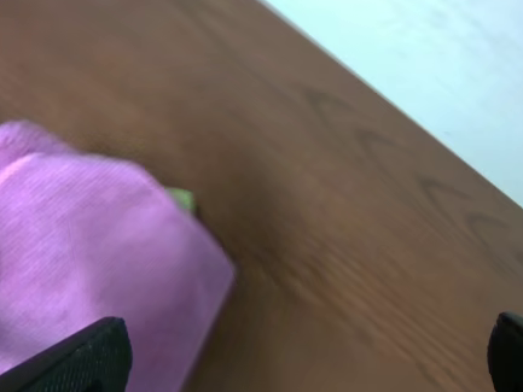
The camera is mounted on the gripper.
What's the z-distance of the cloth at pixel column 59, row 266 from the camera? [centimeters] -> 20.4 centimeters or so.
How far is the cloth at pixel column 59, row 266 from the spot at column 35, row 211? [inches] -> The distance is about 1.2 inches.
